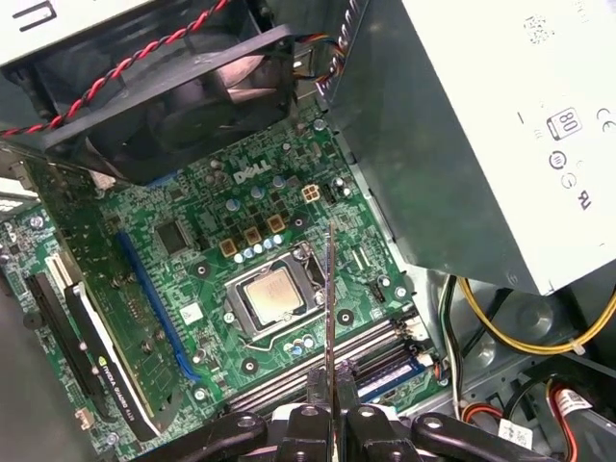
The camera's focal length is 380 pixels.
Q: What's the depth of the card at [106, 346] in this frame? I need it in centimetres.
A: Maybe 19.2 cm.
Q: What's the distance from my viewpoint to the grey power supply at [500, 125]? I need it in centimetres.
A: About 13.2 cm from the camera.
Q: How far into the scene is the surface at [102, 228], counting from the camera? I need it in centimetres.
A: 23.5 cm or so.
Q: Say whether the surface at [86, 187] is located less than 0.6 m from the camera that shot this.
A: Yes
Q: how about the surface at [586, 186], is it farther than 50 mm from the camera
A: Yes
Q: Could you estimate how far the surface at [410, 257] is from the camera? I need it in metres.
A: 0.266 m or so.
